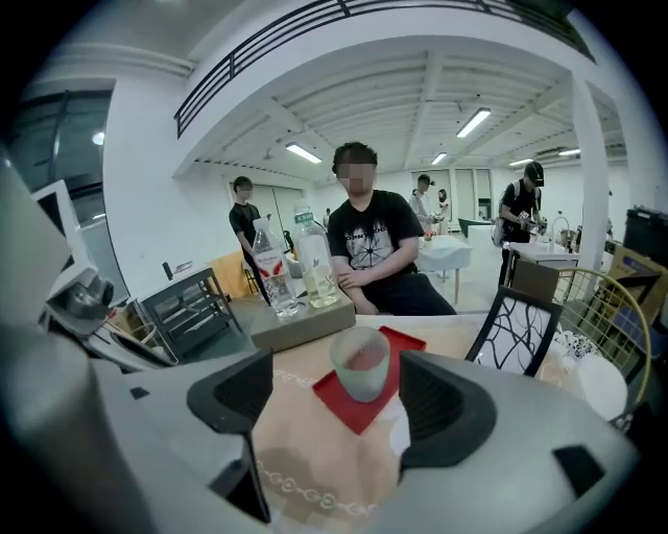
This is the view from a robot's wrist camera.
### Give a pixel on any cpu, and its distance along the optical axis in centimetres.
not in frame

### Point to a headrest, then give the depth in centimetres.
not visible

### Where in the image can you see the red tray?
column 355, row 414

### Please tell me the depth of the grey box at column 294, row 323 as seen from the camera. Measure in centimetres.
32.0 centimeters

